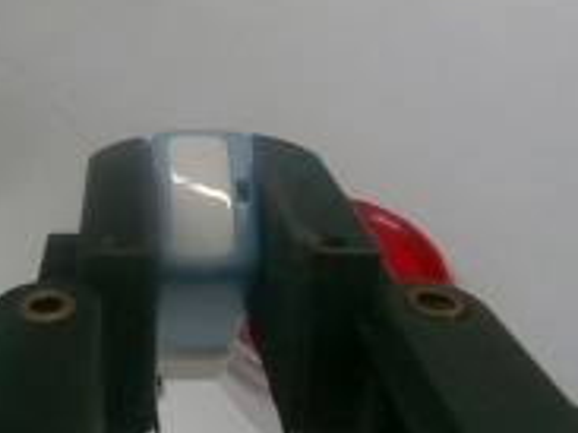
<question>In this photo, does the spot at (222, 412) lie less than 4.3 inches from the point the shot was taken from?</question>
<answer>No</answer>
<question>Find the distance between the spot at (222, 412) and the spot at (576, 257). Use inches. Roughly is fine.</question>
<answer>5</answer>
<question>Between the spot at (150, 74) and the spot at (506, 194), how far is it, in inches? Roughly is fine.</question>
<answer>7</answer>
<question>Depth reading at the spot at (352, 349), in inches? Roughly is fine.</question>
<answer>3</answer>
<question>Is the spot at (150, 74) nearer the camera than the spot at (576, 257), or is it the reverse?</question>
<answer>spot at (576, 257)</answer>
